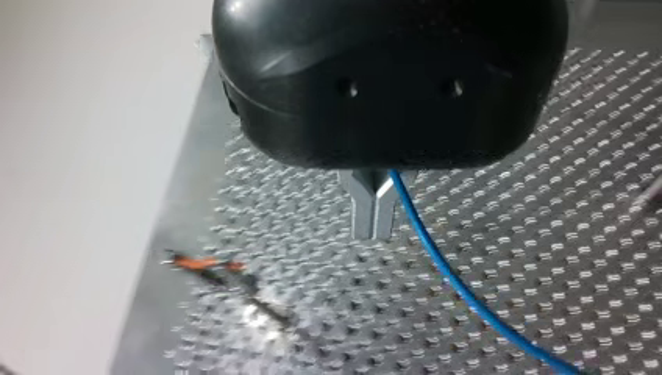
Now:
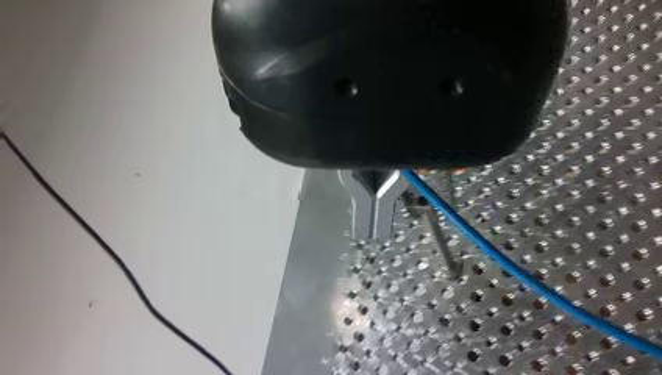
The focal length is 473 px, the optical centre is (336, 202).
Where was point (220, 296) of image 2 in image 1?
[58, 339]
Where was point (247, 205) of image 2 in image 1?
[95, 247]
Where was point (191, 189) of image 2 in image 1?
[40, 226]
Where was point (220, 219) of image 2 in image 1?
[67, 260]
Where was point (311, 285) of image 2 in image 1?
[148, 332]
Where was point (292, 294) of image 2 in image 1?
[129, 341]
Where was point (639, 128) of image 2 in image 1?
[443, 205]
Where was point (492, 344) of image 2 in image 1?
out of view
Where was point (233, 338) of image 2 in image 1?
out of view
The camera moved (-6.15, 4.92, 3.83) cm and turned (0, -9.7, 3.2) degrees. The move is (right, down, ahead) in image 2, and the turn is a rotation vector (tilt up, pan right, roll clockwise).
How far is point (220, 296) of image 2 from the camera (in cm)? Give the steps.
Same point in image 1: (58, 339)
Lens distortion: small
With the camera's turn undone = (58, 339) rotated by (0, 9.7, -3.2) degrees = (164, 340)
Shift in x = 164 - 220 = -56 px
Pixels from centre = 164 - 336 = -172 px
Depth = (focal length · move right - pixels from centre · move ahead) / shift = (473 · (-6.15) - (-172) · 3.83) / (-56) = (-2908.95 - (-658.76)) / (-56) = -2250.19 / (-56) = 40.2 cm
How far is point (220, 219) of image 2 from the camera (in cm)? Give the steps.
Same point in image 1: (67, 260)
Lens distortion: small
With the camera's turn undone = (67, 260) rotated by (0, 9.7, -3.2) degrees = (168, 267)
Shift in x = 168 - 220 = -52 px
Pixels from centre = 168 - 336 = -168 px
Depth = (focal length · move right - pixels from centre · move ahead) / shift = (473 · (-6.15) - (-168) · 3.83) / (-52) = (-2908.95 - (-643.44)) / (-52) = -2265.51 / (-52) = 43.6 cm
